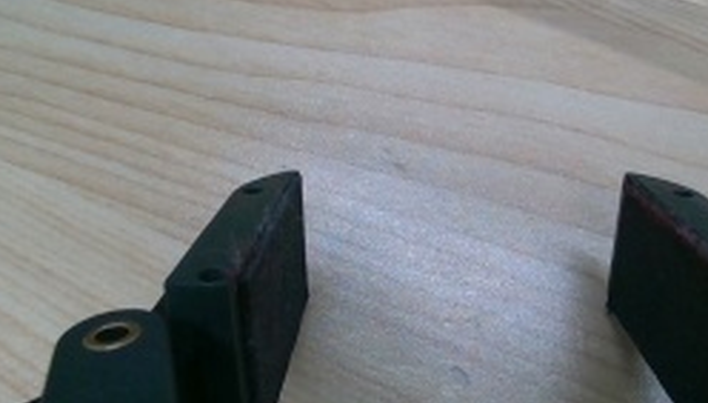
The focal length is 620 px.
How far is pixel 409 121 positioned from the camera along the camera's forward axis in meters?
0.124

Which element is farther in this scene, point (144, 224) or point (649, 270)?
point (144, 224)

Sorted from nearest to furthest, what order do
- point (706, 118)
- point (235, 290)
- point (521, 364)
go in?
point (235, 290), point (521, 364), point (706, 118)

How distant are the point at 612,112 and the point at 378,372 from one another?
7.0cm

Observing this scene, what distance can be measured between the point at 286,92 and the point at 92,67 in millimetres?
43

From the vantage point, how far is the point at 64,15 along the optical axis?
0.476 ft

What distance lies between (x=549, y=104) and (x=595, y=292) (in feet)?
0.135

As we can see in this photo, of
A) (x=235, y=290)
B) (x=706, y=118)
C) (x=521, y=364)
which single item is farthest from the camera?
(x=706, y=118)

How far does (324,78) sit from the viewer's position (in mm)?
131

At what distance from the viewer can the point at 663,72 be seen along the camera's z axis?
4.97 inches

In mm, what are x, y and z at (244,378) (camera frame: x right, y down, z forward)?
(-12, 20, 70)

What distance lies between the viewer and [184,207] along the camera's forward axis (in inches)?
4.64

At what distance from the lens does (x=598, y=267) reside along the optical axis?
4.17 inches

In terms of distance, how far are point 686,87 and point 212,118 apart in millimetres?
99

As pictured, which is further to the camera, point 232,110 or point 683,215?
point 232,110

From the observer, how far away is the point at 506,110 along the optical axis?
0.407 ft

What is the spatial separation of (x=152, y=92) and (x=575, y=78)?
89 mm

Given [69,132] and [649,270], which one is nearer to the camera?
[649,270]

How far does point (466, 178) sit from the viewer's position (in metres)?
0.117

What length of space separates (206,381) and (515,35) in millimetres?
100

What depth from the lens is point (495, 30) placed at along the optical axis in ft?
0.442

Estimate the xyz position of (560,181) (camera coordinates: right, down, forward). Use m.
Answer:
(0.040, -0.004, 0.115)

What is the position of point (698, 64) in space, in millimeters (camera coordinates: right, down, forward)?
(74, -30, 127)
